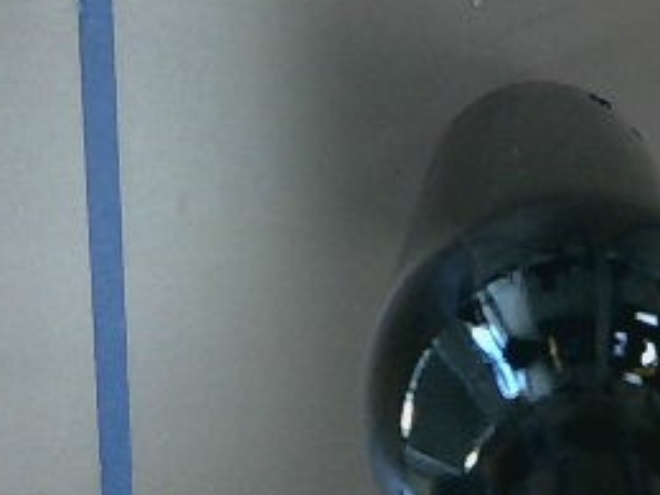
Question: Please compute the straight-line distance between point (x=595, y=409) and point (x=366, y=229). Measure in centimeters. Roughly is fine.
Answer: 21

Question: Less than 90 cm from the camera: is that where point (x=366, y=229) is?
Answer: Yes

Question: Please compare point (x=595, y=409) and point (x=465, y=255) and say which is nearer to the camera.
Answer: point (x=595, y=409)

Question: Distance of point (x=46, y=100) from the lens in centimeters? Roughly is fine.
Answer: 36

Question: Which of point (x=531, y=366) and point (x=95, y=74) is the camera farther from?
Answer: point (x=95, y=74)

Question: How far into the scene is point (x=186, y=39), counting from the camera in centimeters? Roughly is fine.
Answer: 35

